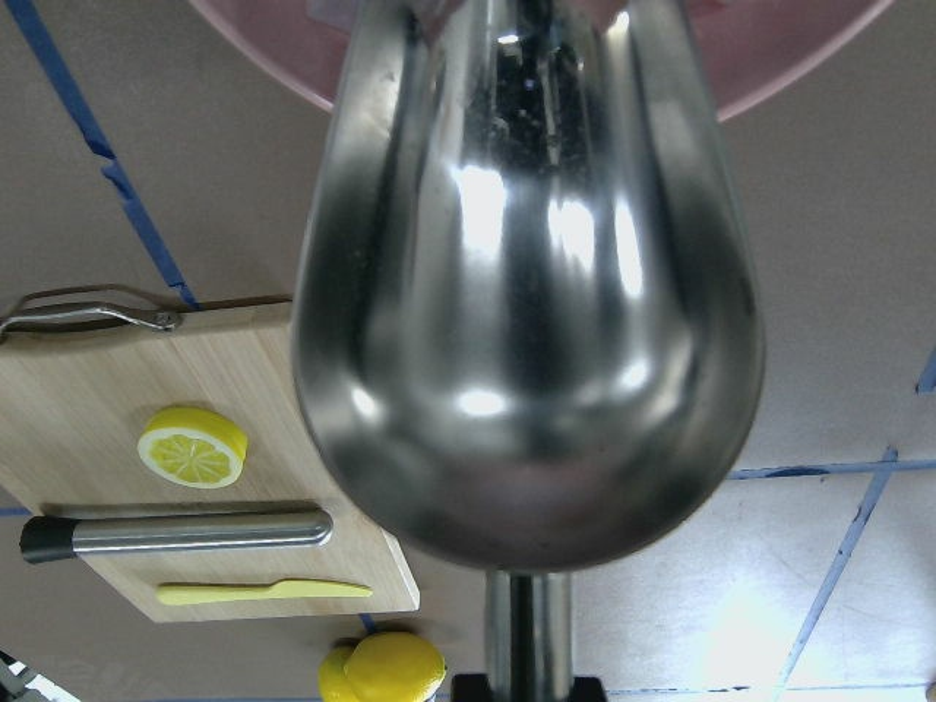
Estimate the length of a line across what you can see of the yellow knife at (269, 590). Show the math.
Physical span ~ 17.1 cm
Endpoints: (157, 595), (367, 587)
Apparent span = sqrt((367 - 157)**2 + (595 - 587)**2) = 210 px
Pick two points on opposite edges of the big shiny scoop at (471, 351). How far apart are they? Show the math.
Physical span ~ 10.5 cm
Endpoints: (290, 351), (764, 351)
Apparent span = 764 - 290 = 474 px
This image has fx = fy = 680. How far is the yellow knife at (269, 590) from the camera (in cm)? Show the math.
Distance from the camera = focal length * physical span / apparent span = 680 * 17.1 / 210 = 55.4 cm
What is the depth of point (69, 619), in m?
0.629
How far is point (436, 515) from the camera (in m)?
0.119
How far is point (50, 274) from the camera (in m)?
0.342
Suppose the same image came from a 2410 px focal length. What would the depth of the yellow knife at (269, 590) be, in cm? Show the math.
Distance from the camera = focal length * physical span / apparent span = 2410 * 17.1 / 210 = 196.2 cm
